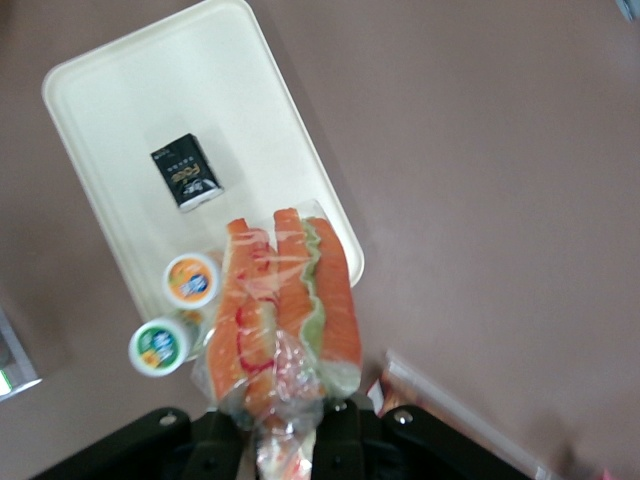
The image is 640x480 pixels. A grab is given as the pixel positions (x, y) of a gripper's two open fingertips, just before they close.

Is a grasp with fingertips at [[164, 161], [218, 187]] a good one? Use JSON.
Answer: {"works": false, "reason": "too_narrow"}

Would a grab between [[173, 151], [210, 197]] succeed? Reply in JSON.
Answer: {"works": false, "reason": "too_narrow"}

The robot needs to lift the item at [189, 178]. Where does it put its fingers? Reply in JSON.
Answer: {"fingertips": [[163, 189], [219, 159]]}

